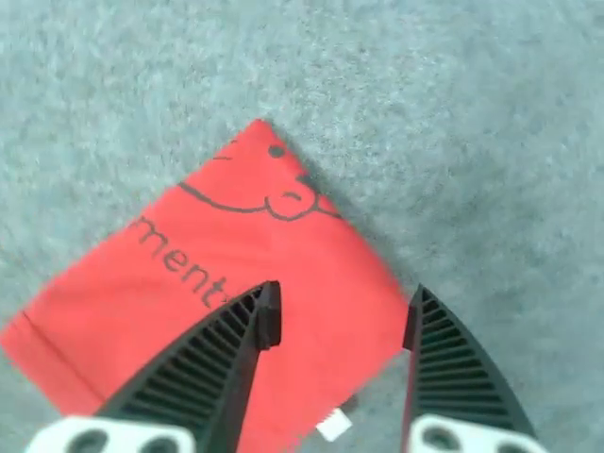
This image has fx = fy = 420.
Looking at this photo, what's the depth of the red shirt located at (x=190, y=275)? About 23.6 centimetres
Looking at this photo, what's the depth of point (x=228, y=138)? About 25.3 centimetres
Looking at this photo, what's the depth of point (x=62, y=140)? About 25.1 centimetres
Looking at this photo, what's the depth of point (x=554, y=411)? About 23.3 centimetres
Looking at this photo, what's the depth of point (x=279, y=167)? About 24.4 centimetres
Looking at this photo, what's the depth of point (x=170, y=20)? About 26.2 centimetres
